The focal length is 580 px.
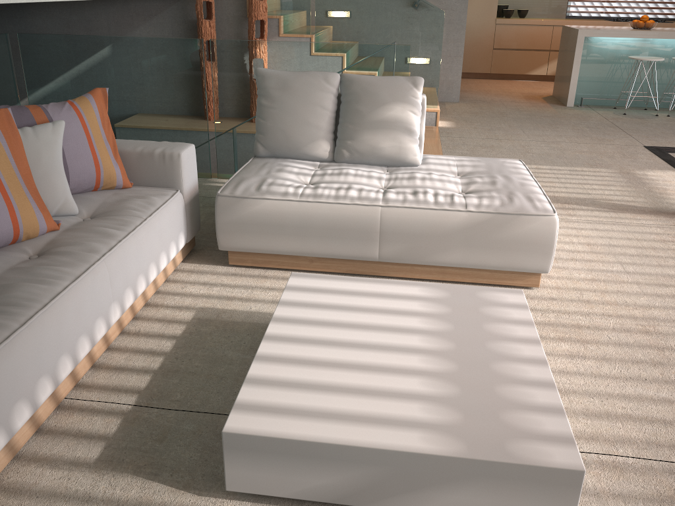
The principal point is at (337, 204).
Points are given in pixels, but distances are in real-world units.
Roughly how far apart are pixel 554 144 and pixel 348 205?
3.31 m

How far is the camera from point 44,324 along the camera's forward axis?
1.76m

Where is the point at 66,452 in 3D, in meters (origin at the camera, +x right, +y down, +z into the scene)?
(-0.81, 0.74, 1.75)

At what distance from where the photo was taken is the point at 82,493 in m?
1.61

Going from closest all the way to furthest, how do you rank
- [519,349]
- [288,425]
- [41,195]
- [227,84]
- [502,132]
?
[288,425], [519,349], [41,195], [227,84], [502,132]

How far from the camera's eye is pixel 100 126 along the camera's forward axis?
269 cm

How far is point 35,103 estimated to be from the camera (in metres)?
4.19

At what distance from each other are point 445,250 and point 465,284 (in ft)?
0.75

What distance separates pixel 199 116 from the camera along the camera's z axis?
160 inches

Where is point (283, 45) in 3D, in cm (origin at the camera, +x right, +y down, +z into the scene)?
(-35, -104, 383)

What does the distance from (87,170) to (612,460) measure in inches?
91.5

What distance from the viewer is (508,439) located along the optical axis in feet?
4.87

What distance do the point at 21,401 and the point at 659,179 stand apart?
4.37 metres

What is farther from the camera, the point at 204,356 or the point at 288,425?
the point at 204,356

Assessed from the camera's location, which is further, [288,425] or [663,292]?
[663,292]

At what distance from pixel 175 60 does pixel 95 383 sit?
2.50 meters

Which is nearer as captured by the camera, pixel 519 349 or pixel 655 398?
pixel 519 349

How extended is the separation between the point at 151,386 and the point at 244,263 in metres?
0.93

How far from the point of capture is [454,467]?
4.72 feet

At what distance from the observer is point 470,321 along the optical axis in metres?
2.01

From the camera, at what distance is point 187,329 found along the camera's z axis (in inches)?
93.8

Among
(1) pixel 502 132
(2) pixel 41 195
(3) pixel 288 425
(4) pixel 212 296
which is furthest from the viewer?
(1) pixel 502 132

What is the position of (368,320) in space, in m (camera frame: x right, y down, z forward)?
(0.11, 0.40, 2.00)
